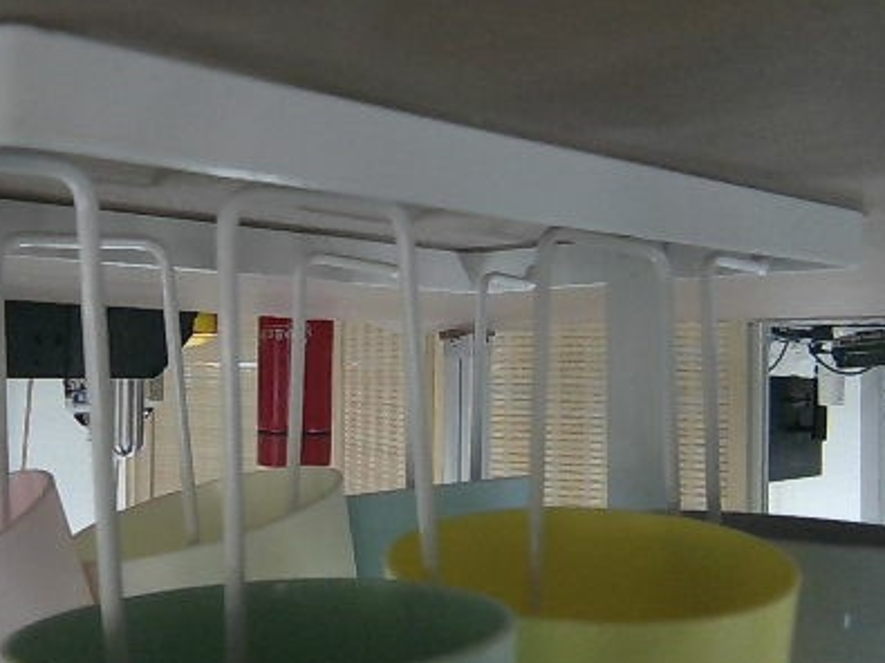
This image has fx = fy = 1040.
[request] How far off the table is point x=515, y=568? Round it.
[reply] 0.08 m.
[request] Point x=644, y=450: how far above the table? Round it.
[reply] 0.06 m.
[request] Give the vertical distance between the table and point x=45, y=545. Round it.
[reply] 0.08 m.
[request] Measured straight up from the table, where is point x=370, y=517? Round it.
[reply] 0.08 m.
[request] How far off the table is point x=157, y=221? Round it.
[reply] 0.00 m.
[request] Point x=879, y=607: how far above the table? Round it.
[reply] 0.08 m.
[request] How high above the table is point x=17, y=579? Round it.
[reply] 0.08 m.
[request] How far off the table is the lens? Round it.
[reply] 0.04 m.
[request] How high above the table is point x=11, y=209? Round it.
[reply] 0.00 m.
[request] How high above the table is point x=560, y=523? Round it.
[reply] 0.07 m.
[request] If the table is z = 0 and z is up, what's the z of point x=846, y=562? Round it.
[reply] 0.08 m.
